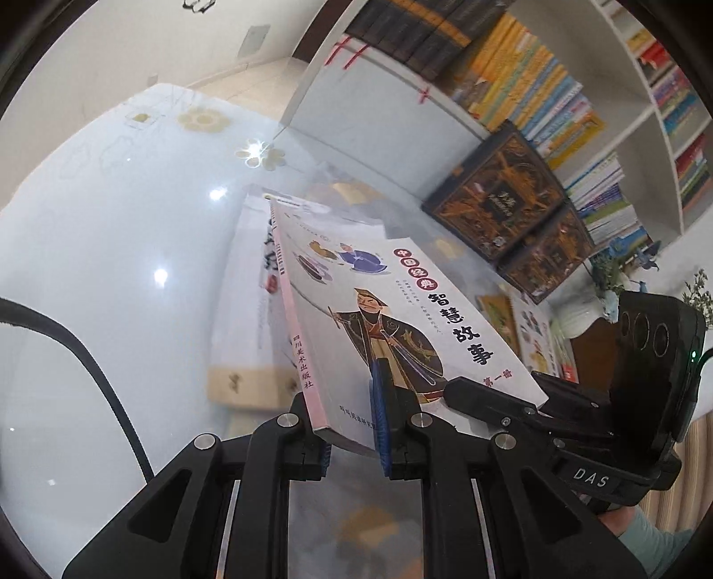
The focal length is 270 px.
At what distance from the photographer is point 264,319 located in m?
0.212

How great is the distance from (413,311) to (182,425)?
188 millimetres

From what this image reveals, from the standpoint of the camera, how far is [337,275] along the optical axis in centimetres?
20.4

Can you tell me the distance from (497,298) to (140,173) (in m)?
0.554

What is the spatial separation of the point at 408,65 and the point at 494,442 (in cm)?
45.7

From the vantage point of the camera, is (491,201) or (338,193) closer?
(338,193)

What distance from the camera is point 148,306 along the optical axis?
168 mm

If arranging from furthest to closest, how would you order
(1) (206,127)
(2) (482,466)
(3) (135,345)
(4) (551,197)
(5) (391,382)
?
(4) (551,197)
(1) (206,127)
(3) (135,345)
(5) (391,382)
(2) (482,466)

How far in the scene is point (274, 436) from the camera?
7.1 centimetres

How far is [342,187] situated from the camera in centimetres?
37.0

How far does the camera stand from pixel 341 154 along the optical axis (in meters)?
0.420

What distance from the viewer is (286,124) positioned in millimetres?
387

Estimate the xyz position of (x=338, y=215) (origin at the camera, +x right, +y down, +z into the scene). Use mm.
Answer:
(-17, -100, 325)

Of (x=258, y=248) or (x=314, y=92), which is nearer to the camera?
(x=258, y=248)

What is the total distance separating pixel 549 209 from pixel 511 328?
0.248m

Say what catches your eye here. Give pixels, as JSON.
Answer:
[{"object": "white bookcase", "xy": [593, 112]}, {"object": "glossy white floor", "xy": [112, 232]}]

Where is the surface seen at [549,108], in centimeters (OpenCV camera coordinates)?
(36.3, -34.9, 31.4)

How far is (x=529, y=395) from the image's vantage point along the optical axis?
5.28 inches
